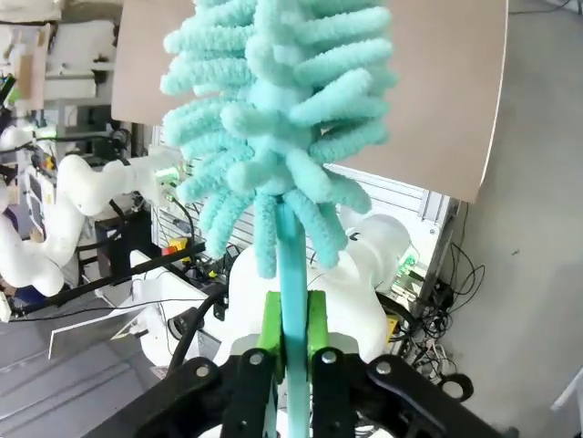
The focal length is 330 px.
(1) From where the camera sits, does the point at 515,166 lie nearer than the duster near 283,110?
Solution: nope
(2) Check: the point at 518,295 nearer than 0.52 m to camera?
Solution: nope
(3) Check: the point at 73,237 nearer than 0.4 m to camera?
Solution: nope
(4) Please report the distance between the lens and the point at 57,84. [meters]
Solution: 2.23 m
